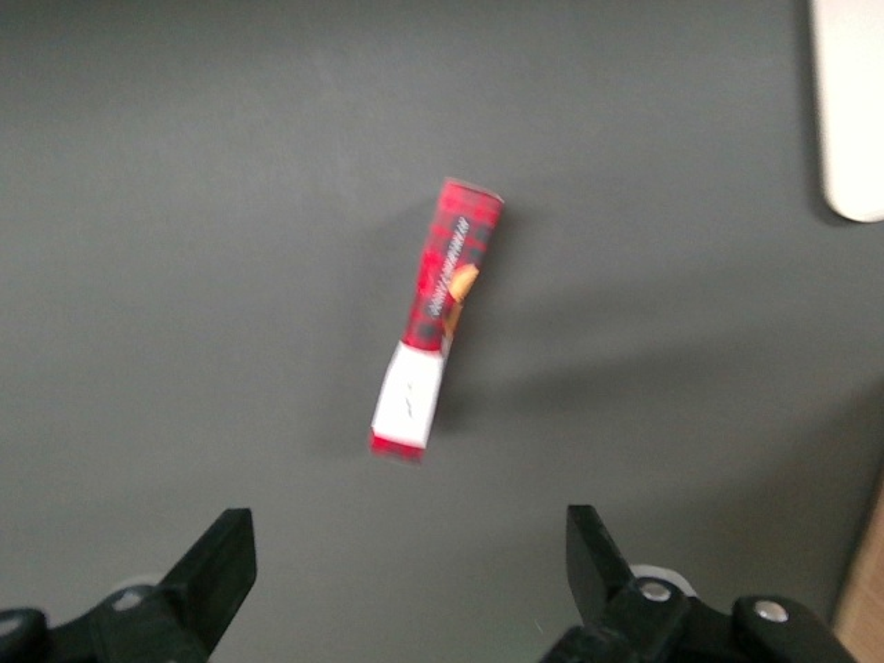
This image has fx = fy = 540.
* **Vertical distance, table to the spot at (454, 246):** 104 mm
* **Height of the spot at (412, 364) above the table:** 100 mm
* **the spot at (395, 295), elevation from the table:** 0 mm
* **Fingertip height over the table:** 328 mm
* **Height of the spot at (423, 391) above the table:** 99 mm
